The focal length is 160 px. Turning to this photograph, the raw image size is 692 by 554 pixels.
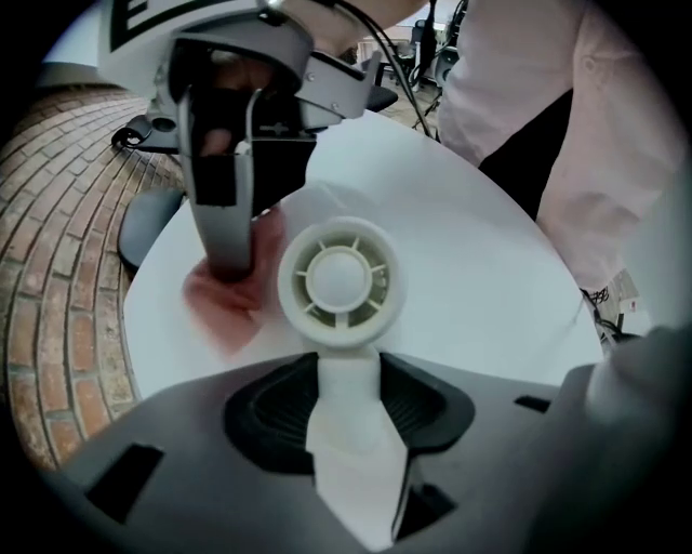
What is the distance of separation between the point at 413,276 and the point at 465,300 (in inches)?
1.78

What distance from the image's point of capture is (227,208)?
6.3 cm

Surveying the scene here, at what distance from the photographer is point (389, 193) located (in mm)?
137

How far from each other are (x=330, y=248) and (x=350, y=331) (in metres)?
0.046

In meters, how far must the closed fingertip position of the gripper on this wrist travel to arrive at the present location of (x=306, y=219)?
0.119

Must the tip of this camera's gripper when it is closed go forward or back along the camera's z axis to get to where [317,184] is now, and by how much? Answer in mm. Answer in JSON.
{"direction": "forward", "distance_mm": 43}

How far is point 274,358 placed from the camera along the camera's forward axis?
0.117 meters

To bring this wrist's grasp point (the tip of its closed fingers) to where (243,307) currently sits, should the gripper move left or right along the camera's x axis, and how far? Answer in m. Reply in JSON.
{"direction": "left", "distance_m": 0.094}

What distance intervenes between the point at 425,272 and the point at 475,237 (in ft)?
0.195

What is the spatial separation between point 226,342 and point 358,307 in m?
0.133

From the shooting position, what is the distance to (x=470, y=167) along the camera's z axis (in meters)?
0.134

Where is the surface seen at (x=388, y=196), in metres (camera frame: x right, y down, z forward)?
(0.038, -0.072, 0.137)

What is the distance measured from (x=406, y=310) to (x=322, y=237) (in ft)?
0.253

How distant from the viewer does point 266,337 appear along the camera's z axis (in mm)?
122

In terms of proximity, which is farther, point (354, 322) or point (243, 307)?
point (243, 307)

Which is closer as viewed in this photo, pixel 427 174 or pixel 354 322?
pixel 354 322

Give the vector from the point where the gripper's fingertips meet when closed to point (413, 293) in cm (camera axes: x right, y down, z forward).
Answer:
(4.2, -4.0, 0.4)

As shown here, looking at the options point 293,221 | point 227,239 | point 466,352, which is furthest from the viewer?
point 293,221

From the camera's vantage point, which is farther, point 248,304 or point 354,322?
point 248,304

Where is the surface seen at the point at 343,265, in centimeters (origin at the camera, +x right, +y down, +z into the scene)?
(-0.2, -0.5, 8.5)

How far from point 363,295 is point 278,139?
4.71 inches

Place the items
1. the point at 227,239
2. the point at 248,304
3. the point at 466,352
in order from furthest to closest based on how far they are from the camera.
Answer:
the point at 248,304
the point at 466,352
the point at 227,239

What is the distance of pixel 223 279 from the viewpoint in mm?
102

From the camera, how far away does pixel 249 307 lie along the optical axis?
0.123 m

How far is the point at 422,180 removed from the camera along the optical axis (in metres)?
0.136

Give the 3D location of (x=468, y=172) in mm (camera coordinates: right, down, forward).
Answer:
(131, -110, 132)

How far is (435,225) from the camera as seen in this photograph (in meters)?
0.124
